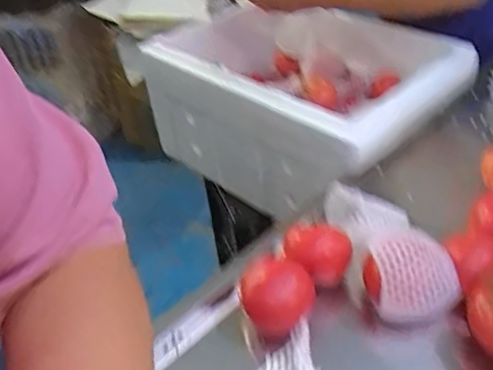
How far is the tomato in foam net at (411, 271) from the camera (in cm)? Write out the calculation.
Edges: (361, 275), (458, 276)
Physical size ≈ 9.2 cm
Size in the image = √((458 − 361)² + (276 − 275)²) = 97 px
Focal length ≈ 510 px
Depth = focal length × physical size ÷ size in the image = 510 × 9.2 ÷ 97 = 48.4 cm
